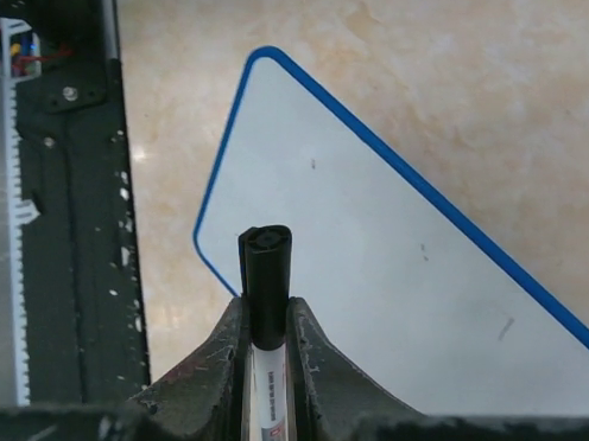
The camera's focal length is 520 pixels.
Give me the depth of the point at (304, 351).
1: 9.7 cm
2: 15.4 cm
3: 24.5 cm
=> 1
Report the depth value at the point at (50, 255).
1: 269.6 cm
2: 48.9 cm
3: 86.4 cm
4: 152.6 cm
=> 2
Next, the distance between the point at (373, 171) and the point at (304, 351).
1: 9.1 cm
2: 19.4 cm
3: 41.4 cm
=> 2
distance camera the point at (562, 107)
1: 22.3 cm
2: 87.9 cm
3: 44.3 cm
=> 3
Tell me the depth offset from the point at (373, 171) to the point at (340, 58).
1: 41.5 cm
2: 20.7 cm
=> 2
